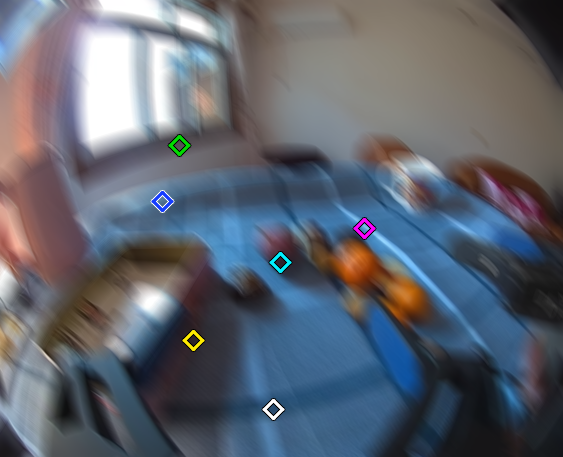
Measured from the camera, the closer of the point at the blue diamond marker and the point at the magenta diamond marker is the point at the magenta diamond marker.
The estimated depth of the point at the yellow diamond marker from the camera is 0.173 m.
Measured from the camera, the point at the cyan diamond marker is 0.244 m away.
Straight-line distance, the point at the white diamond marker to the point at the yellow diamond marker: 0.097 m.
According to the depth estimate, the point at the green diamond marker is 1.404 m from the camera.
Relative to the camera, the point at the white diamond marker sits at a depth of 0.118 m.
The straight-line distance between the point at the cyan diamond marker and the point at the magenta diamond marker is 0.165 m.
